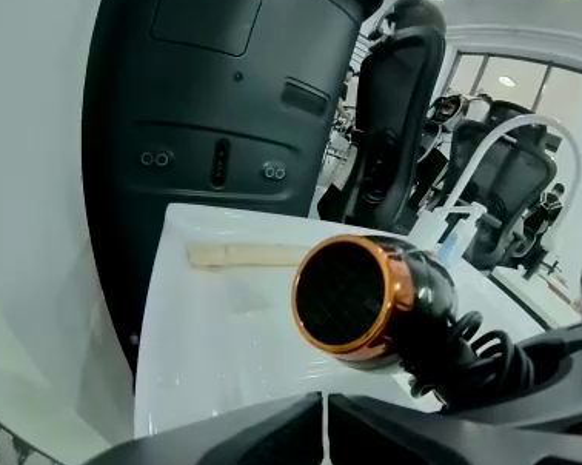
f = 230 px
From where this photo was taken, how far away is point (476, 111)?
I'd say 93.2 centimetres.
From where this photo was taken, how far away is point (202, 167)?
I'd say 43.7 centimetres.
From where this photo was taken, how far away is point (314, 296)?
I'd say 10.5 centimetres.
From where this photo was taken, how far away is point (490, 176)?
I'd say 89.5 centimetres.
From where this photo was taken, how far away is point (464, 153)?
I'd say 98.3 centimetres.
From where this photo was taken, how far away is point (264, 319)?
I'd say 22.6 centimetres.
